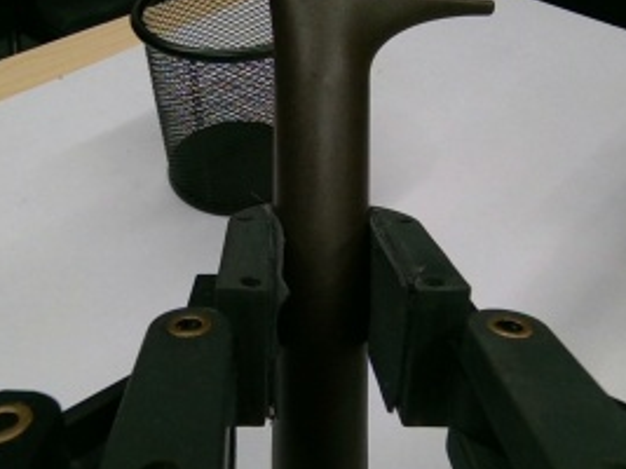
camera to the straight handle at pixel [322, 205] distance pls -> 3.4 inches
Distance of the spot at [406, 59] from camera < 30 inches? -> yes
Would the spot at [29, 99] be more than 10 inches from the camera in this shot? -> yes
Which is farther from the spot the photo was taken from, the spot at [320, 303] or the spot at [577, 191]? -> the spot at [577, 191]
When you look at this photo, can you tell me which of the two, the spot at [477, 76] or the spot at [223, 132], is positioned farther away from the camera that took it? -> the spot at [477, 76]
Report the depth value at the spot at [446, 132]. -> 13.7 inches
